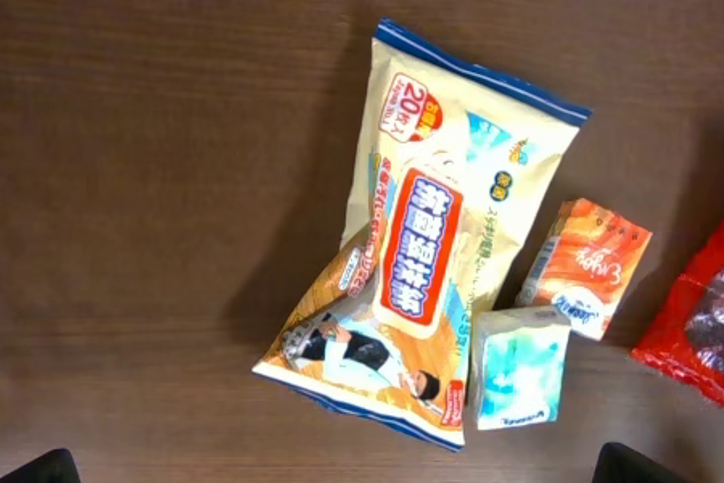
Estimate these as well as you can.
### In the camera's view, which way would the snack packet near <465, 131> need to slide to line up with the small packet near <588, 260>: left or right?
1. left 2. right
2. right

### When swapping the small packet near <588, 260> and the snack packet near <465, 131>, which object travels toward the left of the frame: the snack packet near <465, 131> or the small packet near <588, 260>?
1. the small packet 2. the snack packet
1. the small packet

### Sweeping your gaze up the frame from its lower edge, which would you notice first, the snack packet near <465, 131> or the small packet near <588, 260>?
1. the small packet 2. the snack packet
1. the small packet

